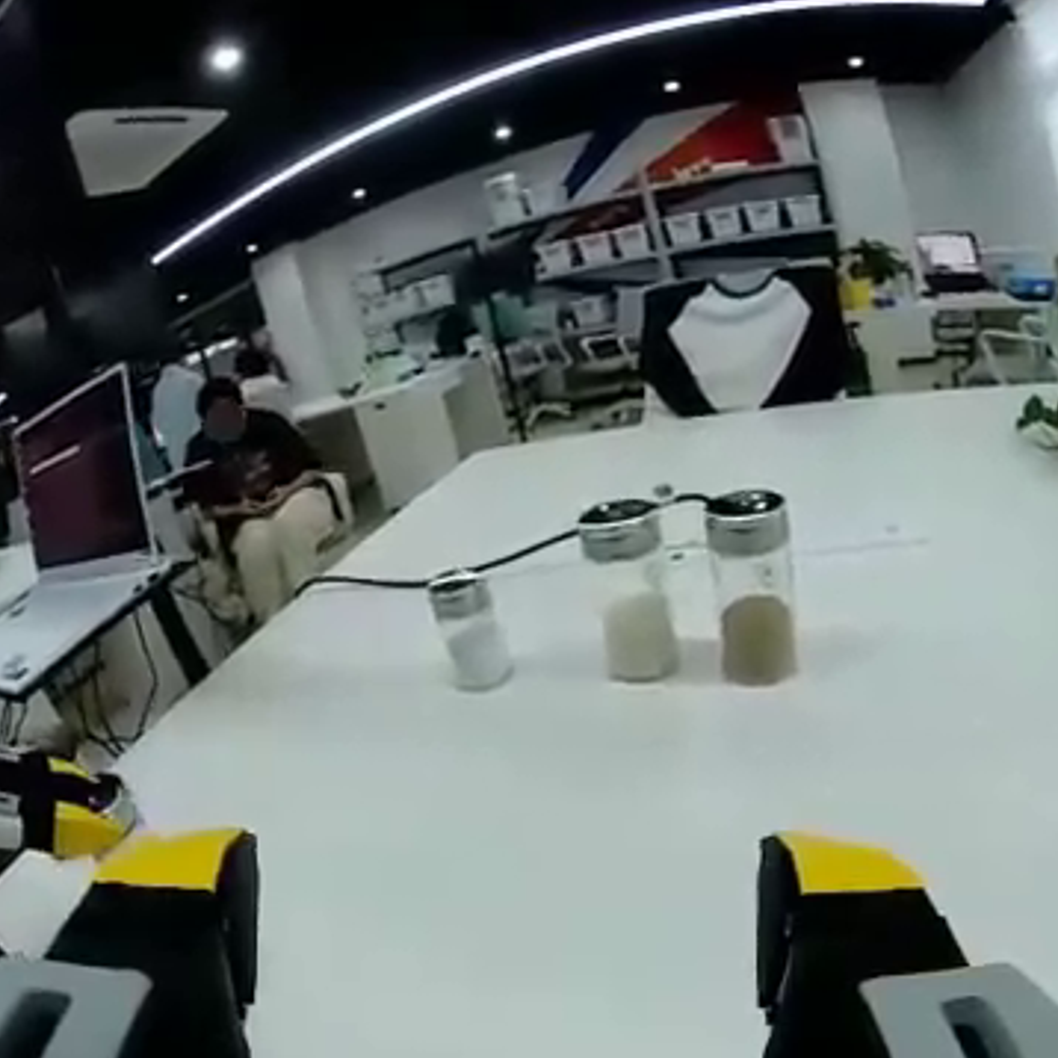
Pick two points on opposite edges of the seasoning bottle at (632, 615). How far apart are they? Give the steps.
Real size ~ 13.3 cm
Edges: (615, 500), (642, 681)
Size in pixels = sqrt((642 - 615)**2 + (681 - 500)**2) = 183 px
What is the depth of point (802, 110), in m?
3.625
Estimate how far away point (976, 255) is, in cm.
222.2
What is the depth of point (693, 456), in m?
0.899
